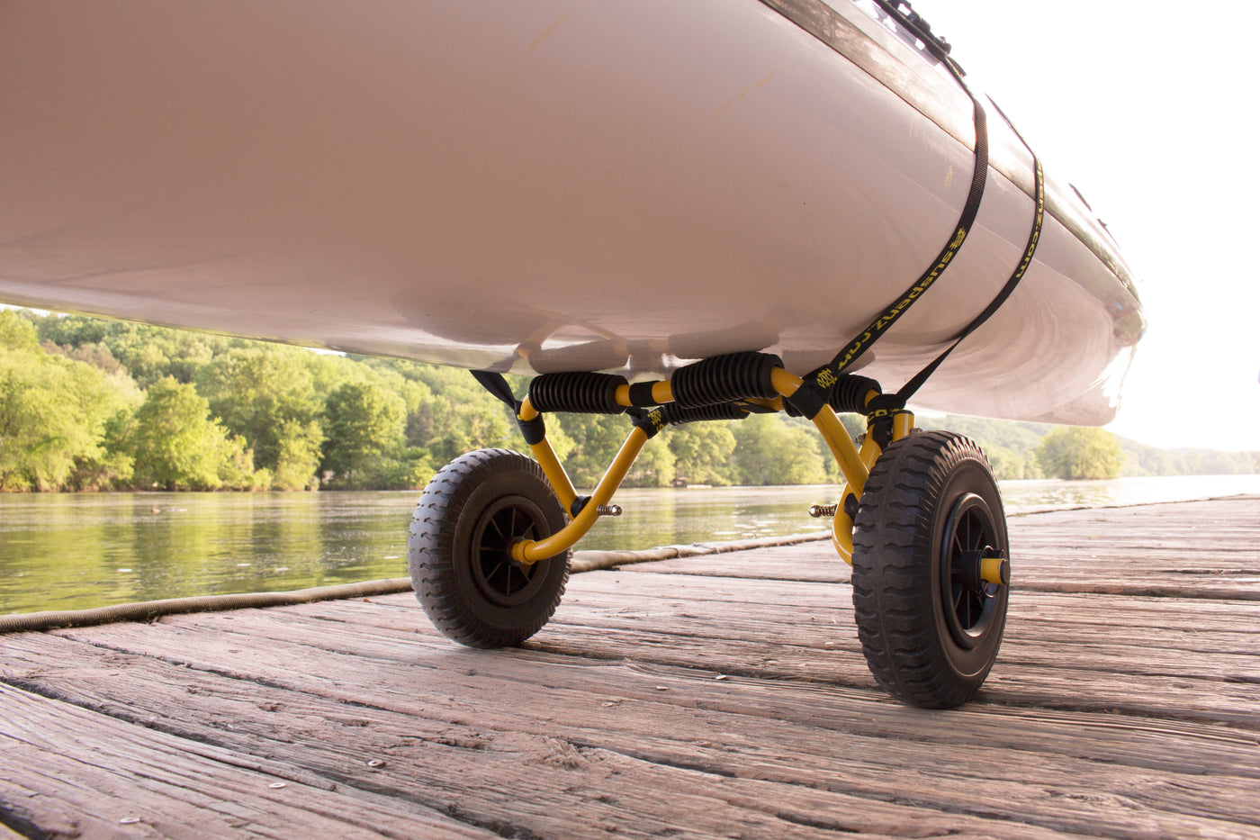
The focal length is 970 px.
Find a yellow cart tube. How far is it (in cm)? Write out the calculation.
Location: (588, 511)
Endpoints: (531, 563), (646, 433)
Size in pixels = √((646 − 531)² + (563 − 433)²) = 174 px
Actual size ≈ 19.2 cm
Distance from the camera = focal length × actual size / size in pixels = 970 × 19.2 / 174 = 107.0 cm
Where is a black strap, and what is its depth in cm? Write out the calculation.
Location: (919, 285)
Endpoints: (810, 416), (986, 121)
Size in pixels = √((986 − 810)² + (416 − 121)²) = 344 px
Actual size ≈ 33.5 cm
Distance from the camera = focal length × actual size / size in pixels = 970 × 33.5 / 344 = 94.5 cm
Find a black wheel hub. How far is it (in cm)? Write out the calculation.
Location: (966, 570)
Endpoints: (967, 648), (969, 493)
Size in pixels = √((969 − 967)² + (648 − 493)²) = 155 px
Actual size ≈ 14.0 cm
Distance from the camera = focal length × actual size / size in pixels = 970 × 14.0 / 155 = 87.6 cm
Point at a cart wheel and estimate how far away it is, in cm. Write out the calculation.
Location: (929, 570)
Endpoints: (929, 431), (929, 707)
Size in pixels = 707 − 431 = 276 px
Actual size ≈ 23.2 cm
Distance from the camera = focal length × actual size / size in pixels = 970 × 23.2 / 276 = 81.5 cm
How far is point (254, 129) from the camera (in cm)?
56.2
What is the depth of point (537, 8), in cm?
58.3
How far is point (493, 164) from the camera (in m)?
0.628
